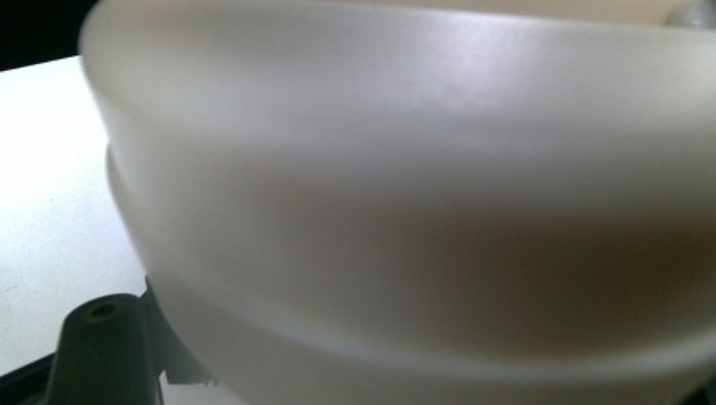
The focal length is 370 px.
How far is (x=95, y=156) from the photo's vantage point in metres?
0.224

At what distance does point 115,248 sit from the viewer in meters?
0.168

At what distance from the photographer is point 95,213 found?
0.185 m

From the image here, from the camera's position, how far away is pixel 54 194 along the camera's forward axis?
195 millimetres

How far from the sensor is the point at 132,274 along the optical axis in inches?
6.17

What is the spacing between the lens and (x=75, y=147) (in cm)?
23.0

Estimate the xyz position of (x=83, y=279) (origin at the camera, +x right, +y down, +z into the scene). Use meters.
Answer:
(-0.116, 0.033, 0.154)

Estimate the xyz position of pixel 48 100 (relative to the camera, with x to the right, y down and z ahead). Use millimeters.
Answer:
(-237, -78, 279)

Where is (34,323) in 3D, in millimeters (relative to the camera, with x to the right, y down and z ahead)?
(-122, 46, 138)

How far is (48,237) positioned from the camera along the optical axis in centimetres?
17.2

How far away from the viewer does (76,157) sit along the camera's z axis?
0.222m

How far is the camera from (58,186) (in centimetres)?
20.1
